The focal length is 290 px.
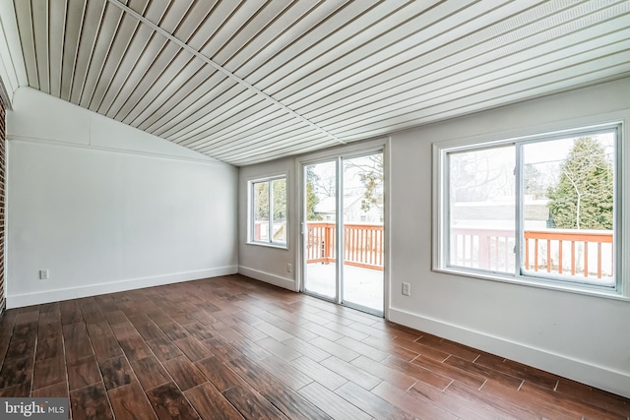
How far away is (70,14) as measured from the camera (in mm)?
2203

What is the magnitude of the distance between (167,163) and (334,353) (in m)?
4.17

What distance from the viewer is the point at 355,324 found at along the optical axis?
3248 millimetres

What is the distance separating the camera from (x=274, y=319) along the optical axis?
339cm

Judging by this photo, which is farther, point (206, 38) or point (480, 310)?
point (480, 310)

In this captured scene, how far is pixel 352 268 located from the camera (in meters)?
5.66

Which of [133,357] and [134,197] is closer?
[133,357]

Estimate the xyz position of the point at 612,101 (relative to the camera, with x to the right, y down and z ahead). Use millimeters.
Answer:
(2116, -770, 2049)

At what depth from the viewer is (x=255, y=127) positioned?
3.73m

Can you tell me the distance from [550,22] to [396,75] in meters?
0.95

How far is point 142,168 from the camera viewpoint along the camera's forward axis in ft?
15.4

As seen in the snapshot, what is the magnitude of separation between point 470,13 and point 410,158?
169 cm

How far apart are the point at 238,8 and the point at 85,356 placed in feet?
9.90

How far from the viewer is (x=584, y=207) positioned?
2.24m

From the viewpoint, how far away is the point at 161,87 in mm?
3098

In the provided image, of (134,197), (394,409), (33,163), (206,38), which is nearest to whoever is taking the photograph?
(394,409)

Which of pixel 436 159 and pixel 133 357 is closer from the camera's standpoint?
pixel 133 357

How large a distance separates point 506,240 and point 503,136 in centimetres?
94

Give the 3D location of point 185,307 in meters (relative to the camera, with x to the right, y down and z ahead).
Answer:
(-1.70, 1.28, 3.78)

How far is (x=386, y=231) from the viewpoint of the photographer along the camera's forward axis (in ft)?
11.1

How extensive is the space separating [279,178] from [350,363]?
3.47 metres

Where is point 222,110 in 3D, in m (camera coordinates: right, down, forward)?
(-1.09, -1.17, 3.40)

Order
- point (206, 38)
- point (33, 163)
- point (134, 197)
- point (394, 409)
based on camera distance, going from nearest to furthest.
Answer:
point (394, 409)
point (206, 38)
point (33, 163)
point (134, 197)
